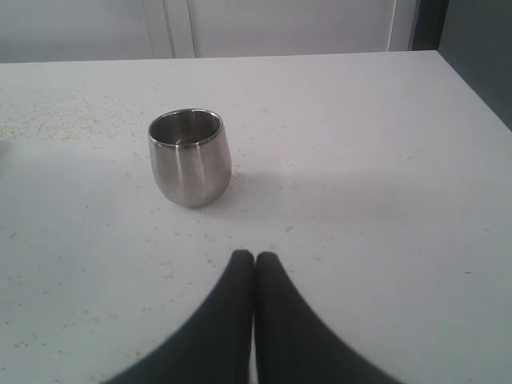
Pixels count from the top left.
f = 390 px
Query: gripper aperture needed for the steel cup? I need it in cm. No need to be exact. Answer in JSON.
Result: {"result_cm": 7}
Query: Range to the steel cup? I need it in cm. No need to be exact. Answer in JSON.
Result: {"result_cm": 35}
